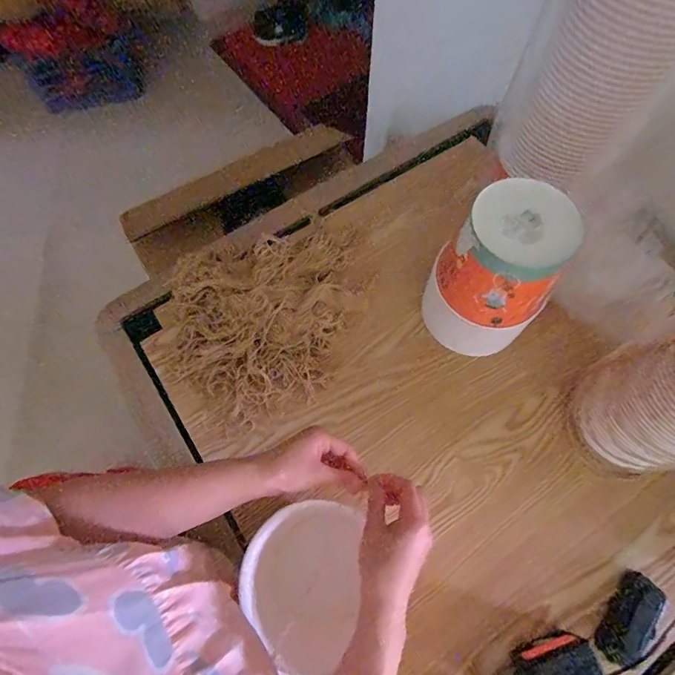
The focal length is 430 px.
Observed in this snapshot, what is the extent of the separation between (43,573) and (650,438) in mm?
619

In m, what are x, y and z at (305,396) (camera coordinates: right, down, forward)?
(-0.048, 0.090, 0.649)

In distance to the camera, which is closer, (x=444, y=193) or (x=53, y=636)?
(x=53, y=636)

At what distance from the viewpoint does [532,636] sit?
1.719 ft

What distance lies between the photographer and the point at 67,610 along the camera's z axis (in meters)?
0.256

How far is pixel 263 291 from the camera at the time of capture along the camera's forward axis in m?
0.658

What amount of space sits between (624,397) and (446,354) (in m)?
0.245

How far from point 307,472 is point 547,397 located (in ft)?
1.375

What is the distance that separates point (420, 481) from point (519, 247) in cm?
34.3

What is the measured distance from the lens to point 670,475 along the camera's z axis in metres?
0.615

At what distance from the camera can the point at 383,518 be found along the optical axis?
417mm

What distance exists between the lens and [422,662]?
1.723 feet

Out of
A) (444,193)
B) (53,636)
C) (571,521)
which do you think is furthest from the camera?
(444,193)

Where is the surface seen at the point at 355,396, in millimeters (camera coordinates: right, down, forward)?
(28, 90, 653)

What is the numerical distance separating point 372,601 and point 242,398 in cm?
35.1

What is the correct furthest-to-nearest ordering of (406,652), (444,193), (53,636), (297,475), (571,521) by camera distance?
(444,193) → (571,521) → (406,652) → (297,475) → (53,636)

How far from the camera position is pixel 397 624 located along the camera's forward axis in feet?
1.221

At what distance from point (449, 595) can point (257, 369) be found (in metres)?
0.406

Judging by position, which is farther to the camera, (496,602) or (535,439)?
(535,439)

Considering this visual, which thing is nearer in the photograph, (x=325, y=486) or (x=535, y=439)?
(x=325, y=486)

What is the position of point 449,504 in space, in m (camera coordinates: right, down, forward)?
(0.157, 0.234, 0.600)

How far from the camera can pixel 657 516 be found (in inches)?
23.35

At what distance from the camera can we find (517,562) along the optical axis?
1.858ft
